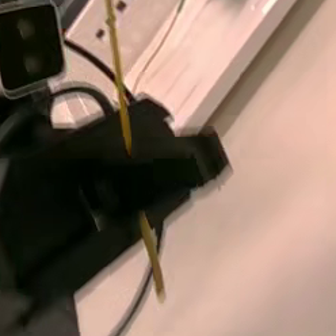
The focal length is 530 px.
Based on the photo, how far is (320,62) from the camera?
19.77 inches

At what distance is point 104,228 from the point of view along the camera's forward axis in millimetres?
250

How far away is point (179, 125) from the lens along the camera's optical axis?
0.576 metres

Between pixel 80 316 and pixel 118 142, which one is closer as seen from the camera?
pixel 118 142

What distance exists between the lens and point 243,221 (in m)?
0.506

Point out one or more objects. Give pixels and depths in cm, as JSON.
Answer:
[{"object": "white tray", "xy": [231, 4], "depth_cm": 64.8}]

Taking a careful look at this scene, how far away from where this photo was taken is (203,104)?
0.563 metres

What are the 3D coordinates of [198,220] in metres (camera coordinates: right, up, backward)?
(0.032, -0.051, -0.557)

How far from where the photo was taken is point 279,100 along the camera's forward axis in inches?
20.77

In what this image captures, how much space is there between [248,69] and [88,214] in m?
0.382

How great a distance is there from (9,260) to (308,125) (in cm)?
33.2

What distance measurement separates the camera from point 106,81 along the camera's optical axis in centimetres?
76.3

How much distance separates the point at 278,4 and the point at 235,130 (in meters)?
0.140

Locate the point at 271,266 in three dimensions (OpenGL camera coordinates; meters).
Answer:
(0.088, -0.081, -0.462)

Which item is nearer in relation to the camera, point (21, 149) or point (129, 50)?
point (21, 149)

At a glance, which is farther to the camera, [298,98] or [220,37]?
[220,37]

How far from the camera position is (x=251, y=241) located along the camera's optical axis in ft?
1.606

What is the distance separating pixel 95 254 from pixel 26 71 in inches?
3.73
